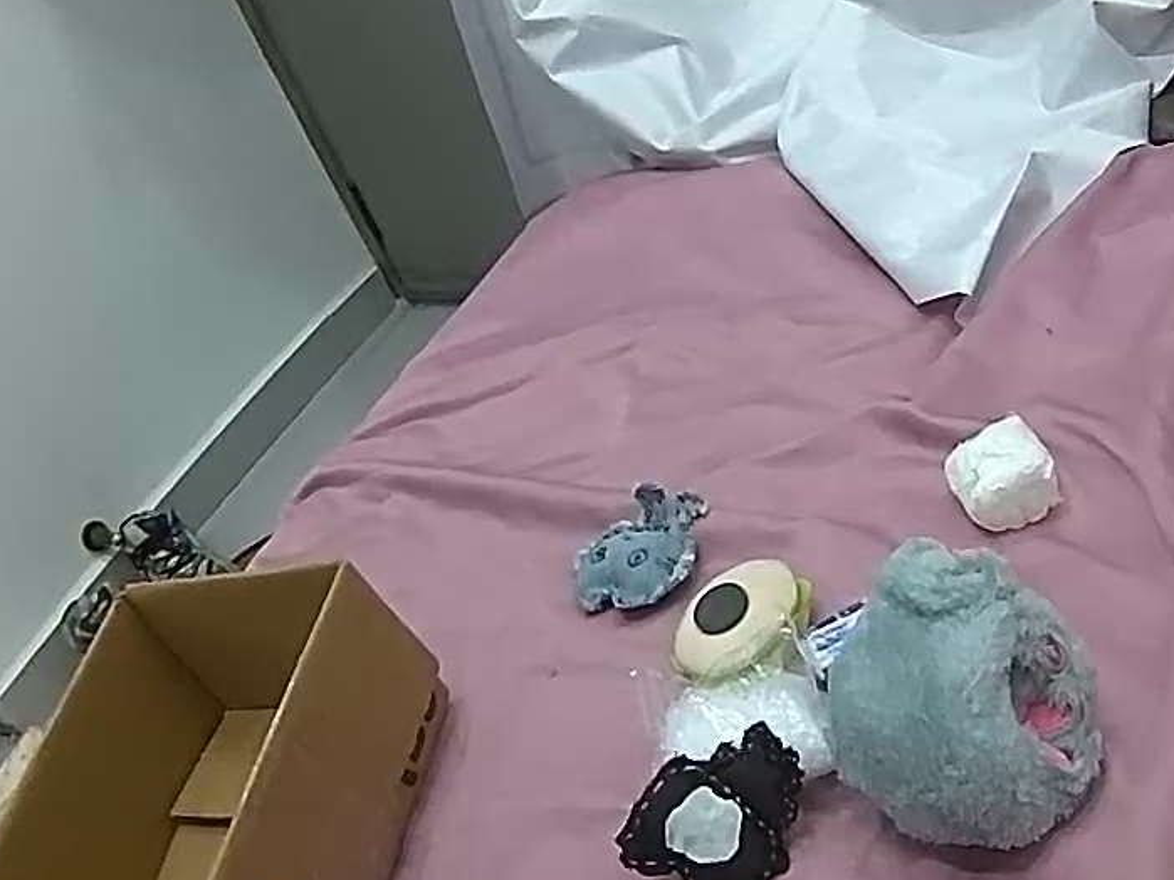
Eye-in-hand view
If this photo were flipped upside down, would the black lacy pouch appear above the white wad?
Yes.

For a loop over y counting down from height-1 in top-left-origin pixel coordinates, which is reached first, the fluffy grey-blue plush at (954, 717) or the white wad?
The fluffy grey-blue plush.

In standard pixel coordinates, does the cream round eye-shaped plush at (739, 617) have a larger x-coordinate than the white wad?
No.

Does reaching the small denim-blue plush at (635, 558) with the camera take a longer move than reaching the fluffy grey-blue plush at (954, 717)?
Yes.

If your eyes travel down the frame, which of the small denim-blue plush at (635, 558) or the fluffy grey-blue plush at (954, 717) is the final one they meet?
The fluffy grey-blue plush.

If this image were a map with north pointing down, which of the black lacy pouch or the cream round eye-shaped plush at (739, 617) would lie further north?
The black lacy pouch.

